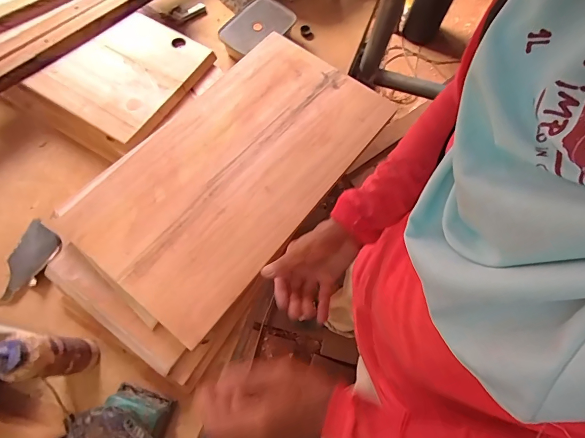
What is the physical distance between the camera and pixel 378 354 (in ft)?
1.67

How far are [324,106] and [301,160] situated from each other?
0.467 ft

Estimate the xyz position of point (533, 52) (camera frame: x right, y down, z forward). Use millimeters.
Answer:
(140, -97, 205)

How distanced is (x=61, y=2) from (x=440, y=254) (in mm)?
1042

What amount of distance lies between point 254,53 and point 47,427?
0.82m

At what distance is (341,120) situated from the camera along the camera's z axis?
0.74m

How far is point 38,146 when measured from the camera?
0.81 metres

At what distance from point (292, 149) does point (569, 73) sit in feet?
1.80

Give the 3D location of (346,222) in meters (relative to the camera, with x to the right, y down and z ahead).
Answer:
(0.073, 0.005, 0.479)

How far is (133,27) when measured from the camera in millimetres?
824

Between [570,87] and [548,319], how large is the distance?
0.12 meters

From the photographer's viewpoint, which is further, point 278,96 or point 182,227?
point 278,96

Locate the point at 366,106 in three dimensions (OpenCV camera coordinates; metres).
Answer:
(0.157, -0.239, 0.750)

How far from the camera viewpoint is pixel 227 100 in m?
0.74

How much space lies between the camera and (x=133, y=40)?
2.691ft

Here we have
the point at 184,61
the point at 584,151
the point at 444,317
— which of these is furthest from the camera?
the point at 184,61

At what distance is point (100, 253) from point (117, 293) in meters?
0.08

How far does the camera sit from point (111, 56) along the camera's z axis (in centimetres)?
81.2

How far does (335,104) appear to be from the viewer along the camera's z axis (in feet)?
2.48

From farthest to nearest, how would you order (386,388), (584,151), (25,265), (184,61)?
(184,61)
(25,265)
(386,388)
(584,151)

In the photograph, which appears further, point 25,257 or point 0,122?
point 0,122

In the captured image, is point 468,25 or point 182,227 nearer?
point 182,227

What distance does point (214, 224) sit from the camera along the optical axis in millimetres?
648
